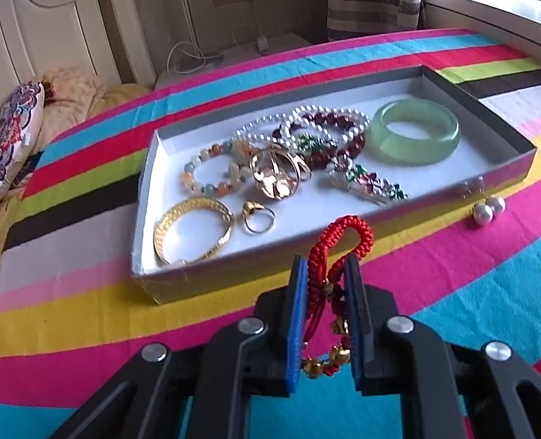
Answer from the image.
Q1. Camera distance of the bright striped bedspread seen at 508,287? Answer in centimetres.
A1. Its depth is about 14.8 cm.

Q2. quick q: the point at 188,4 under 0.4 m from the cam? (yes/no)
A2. No

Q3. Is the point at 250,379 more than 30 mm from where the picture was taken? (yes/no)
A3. Yes

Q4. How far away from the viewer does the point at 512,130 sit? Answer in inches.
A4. 7.6 in or so.

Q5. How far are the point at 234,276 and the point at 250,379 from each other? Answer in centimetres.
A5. The distance is about 11.7 cm.

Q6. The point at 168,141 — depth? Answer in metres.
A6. Roughly 0.295 m.

